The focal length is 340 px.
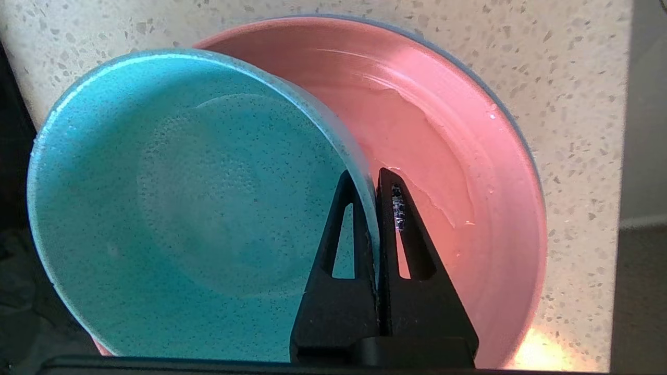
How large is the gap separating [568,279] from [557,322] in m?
0.026

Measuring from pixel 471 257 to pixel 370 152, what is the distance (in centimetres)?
7.2

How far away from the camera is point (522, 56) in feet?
0.496

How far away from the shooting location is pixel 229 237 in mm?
185

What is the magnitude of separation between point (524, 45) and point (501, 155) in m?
0.052

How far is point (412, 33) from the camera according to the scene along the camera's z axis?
149mm

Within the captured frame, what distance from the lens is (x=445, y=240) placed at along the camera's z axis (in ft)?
0.553

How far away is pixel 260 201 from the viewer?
0.588 ft

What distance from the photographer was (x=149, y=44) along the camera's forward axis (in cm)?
14.9

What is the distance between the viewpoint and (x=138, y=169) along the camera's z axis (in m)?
0.166

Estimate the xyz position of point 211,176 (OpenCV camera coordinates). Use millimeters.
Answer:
(-65, -8, 177)

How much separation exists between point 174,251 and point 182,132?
0.214ft

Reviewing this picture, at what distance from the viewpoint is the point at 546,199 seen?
16.8 centimetres

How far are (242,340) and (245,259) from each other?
0.042m

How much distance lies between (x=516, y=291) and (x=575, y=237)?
1.93 inches

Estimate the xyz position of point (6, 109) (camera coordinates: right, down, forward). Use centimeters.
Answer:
(-15.2, -3.9, 15.4)

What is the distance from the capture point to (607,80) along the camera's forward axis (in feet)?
0.503

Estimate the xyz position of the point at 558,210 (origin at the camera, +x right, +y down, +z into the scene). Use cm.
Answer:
(11.4, 0.9, 16.9)
